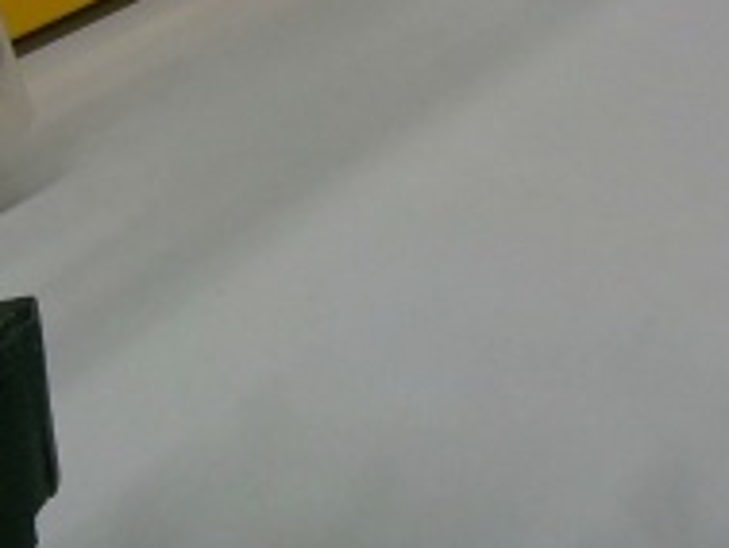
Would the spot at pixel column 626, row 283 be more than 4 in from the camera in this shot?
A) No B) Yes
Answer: B
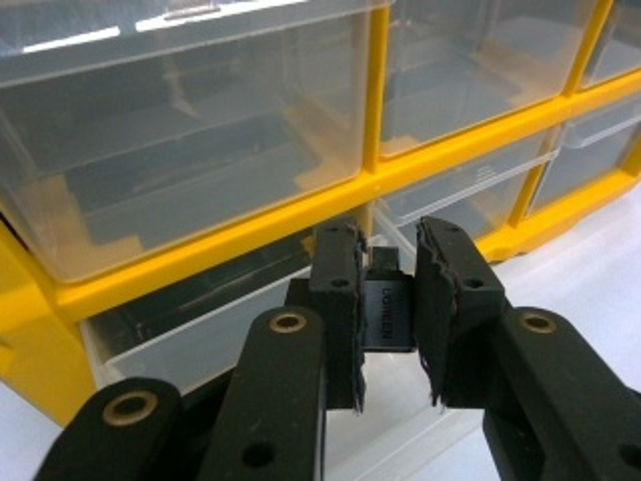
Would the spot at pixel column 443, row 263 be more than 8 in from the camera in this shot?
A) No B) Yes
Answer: A
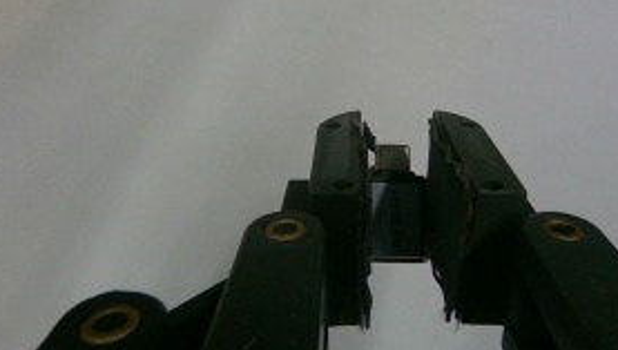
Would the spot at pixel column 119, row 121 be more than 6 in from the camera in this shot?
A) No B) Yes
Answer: B
